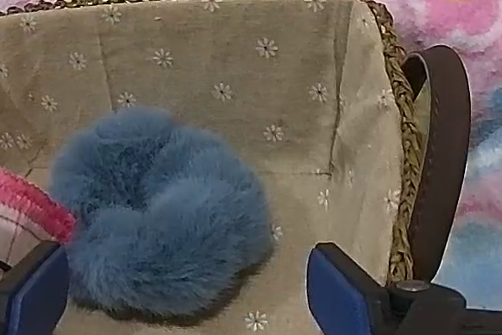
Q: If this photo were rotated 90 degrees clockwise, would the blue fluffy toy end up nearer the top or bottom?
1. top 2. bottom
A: 1. top
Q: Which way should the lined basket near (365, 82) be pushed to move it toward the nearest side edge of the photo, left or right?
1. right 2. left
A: 1. right
